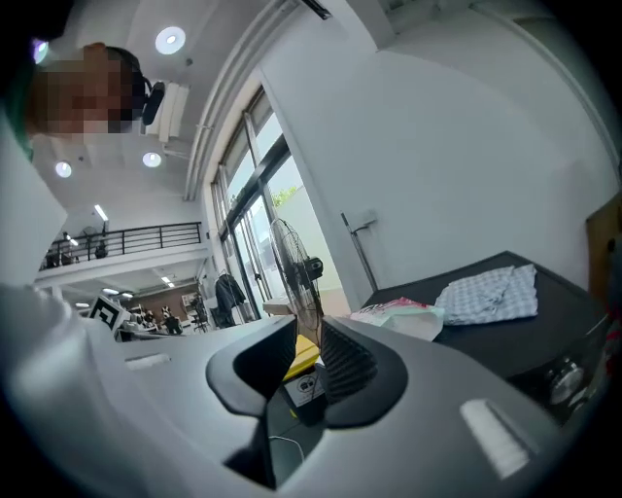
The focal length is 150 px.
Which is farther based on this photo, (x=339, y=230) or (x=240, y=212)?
(x=240, y=212)

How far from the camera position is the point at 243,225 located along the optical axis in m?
2.608

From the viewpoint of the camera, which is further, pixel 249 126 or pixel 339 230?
pixel 249 126

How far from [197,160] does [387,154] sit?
173.15 inches

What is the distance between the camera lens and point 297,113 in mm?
1120

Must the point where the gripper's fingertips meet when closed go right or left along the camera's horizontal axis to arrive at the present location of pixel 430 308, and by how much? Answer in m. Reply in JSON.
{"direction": "right", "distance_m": 0.269}

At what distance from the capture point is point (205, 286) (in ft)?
12.838

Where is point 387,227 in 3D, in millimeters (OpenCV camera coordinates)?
(487, -108, 836)

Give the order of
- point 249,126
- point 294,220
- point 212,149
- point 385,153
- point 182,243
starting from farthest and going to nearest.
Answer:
point 182,243 > point 212,149 > point 249,126 > point 294,220 > point 385,153

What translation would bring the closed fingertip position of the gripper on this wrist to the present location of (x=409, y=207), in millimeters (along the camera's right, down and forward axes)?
(589, -265, 624)

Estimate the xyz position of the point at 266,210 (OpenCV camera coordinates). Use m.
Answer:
(-0.597, -0.489, 2.034)

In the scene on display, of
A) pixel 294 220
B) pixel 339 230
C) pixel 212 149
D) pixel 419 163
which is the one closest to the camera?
pixel 419 163

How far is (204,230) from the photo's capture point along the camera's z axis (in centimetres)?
386.6

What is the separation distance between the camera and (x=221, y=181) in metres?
3.245

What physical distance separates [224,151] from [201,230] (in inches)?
100.78

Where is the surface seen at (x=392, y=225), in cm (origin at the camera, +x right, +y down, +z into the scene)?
(50.9, -11.8, 81.5)

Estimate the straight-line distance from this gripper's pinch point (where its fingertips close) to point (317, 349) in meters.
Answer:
0.919

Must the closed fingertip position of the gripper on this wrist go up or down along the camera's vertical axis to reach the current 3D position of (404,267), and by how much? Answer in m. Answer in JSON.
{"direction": "down", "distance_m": 0.090}

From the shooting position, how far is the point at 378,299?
553 millimetres

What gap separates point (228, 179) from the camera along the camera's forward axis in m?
3.088

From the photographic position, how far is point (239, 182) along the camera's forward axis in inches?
105.63

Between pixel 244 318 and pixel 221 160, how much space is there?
13.562ft

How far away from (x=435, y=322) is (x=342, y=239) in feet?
2.776

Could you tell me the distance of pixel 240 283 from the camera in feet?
10.299

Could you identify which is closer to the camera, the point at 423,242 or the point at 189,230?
the point at 423,242

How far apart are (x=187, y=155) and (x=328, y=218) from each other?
175.53 inches

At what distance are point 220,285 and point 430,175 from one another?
134.88 inches
